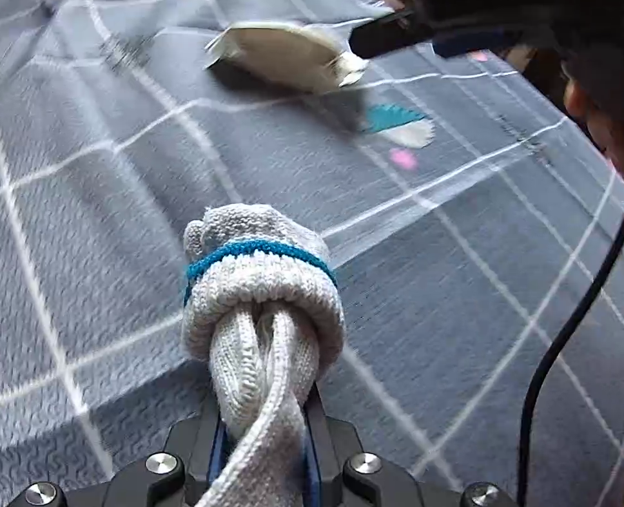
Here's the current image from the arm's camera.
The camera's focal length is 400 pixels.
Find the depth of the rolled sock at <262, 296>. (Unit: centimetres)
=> It's about 10.3 centimetres away.
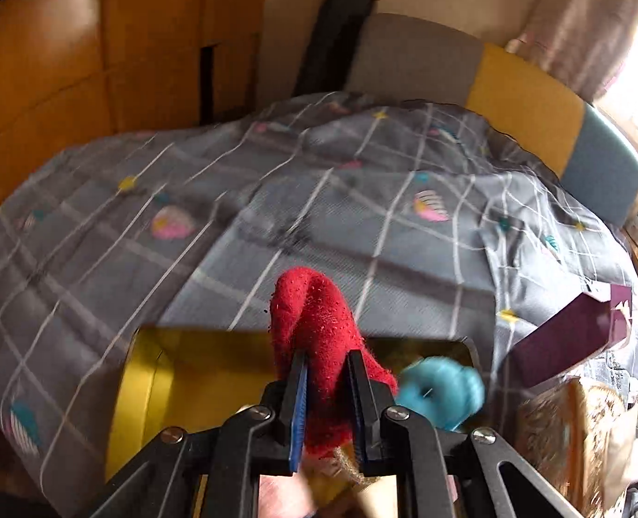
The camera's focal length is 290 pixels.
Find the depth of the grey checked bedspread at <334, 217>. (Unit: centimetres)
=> It's about 37.2 centimetres away.
